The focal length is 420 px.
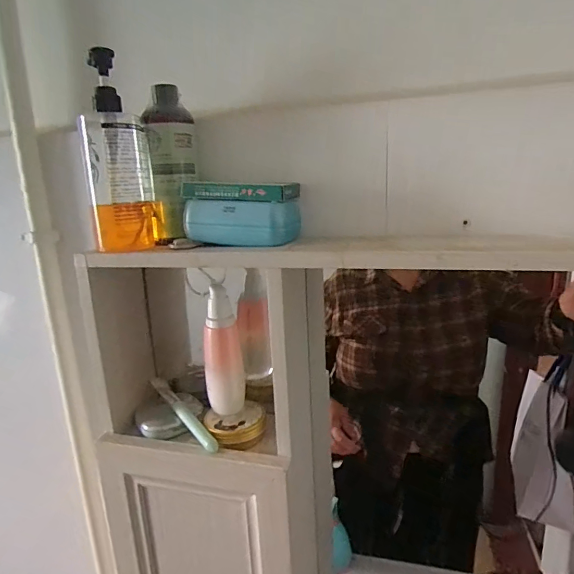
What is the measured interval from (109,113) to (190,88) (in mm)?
90

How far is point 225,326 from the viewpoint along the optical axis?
1.418 feet

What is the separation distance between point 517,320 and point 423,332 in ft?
0.69

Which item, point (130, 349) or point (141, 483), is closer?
point (141, 483)

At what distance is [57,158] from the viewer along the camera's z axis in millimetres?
561

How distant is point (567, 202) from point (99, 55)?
0.47m

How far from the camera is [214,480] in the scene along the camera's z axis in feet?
1.43

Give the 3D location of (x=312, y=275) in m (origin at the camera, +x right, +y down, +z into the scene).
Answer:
(0.029, -0.013, 0.473)

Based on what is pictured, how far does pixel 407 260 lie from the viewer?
34.1 centimetres

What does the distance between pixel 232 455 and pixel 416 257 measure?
26.7 centimetres

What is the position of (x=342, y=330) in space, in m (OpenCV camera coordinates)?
(0.126, 0.098, 0.943)

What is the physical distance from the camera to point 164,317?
1.839 ft

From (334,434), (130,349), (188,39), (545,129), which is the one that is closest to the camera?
(545,129)

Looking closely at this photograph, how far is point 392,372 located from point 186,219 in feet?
2.10

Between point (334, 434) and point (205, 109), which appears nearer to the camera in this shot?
point (205, 109)

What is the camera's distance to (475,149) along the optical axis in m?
0.41

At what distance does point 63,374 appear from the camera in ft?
2.02

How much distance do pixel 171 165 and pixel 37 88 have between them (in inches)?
10.21

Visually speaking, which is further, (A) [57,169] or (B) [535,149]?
(A) [57,169]

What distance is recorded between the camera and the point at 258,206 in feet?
1.29

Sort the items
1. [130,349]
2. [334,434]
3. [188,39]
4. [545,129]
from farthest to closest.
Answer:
[334,434]
[130,349]
[188,39]
[545,129]

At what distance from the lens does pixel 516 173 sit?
1.307 feet

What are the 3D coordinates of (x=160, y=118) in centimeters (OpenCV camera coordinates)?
(-13.0, -17.3, 42.8)
